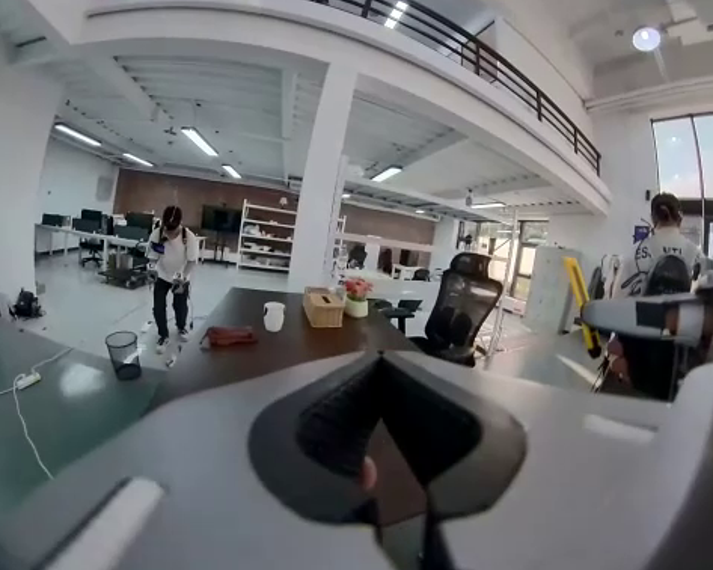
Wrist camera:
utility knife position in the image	no utility knife in this image
farther one between pixel <202, 124> and pixel <460, 55>	pixel <202, 124>
table position in the image	<255, 338>
sensor-to-pixel <388, 266> distance	20 feet
